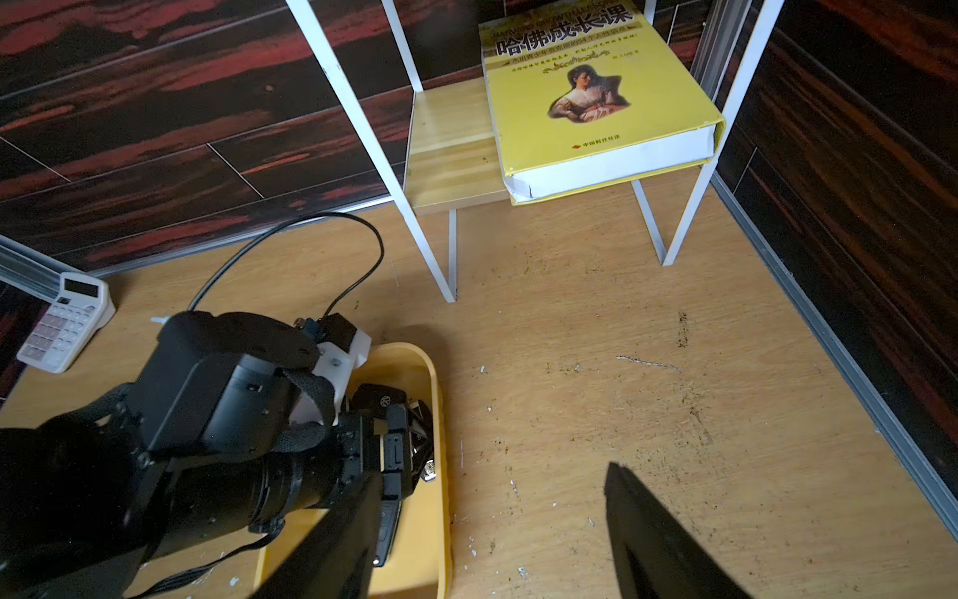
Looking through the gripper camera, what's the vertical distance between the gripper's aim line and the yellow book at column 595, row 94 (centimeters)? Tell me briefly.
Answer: Roughly 10.5 cm up.
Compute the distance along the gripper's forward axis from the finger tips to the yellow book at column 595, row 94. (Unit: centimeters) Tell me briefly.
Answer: Estimated 27.8 cm.
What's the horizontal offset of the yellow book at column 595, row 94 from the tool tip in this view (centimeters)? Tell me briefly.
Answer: Probably 9.5 cm to the right.
